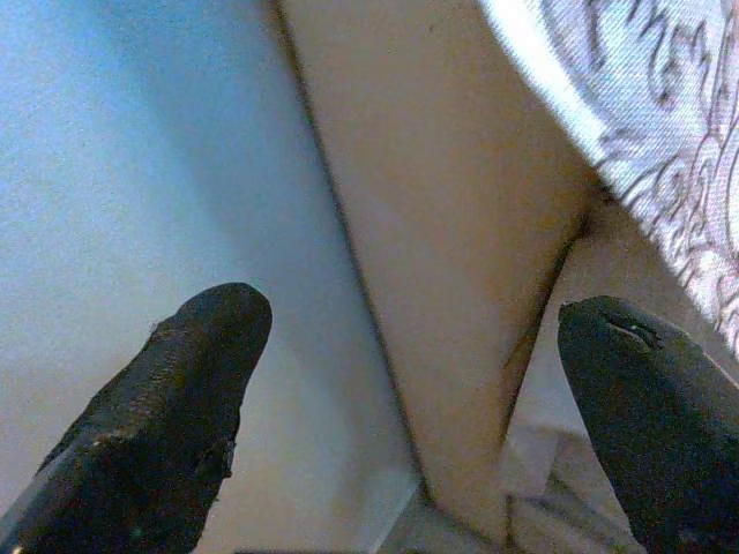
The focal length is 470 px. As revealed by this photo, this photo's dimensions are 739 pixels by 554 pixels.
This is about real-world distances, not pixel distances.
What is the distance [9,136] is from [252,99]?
0.394 ft

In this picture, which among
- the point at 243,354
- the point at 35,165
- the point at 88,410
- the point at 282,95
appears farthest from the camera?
the point at 282,95

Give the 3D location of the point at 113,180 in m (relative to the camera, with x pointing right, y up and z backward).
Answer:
(-0.131, 0.048, -0.234)

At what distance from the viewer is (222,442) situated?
0.077 m

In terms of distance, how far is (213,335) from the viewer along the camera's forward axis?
7.6 centimetres

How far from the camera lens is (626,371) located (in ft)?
0.249

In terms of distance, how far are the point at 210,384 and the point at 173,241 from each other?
0.219 m

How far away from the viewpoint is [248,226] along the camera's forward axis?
0.306 m

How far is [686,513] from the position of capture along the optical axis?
62 millimetres

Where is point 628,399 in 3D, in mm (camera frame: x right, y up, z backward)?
(41, -20, -75)

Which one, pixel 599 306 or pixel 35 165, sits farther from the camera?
pixel 35 165

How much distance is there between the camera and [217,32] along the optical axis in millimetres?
245

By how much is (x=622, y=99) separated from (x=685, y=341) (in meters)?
0.063

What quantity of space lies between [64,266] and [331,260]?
191mm

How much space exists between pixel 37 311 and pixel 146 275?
2.11 inches

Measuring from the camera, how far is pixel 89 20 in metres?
0.207

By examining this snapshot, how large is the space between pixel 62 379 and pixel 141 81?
15.9cm

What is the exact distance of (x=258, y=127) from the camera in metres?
0.282

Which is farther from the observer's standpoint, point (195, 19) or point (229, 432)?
point (195, 19)

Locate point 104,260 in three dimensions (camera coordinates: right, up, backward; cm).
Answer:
(-14.0, 0.8, -24.3)

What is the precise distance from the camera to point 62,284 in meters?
0.231

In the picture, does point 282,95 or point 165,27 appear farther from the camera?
point 282,95

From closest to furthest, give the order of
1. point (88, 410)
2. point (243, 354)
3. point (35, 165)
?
point (88, 410) < point (243, 354) < point (35, 165)
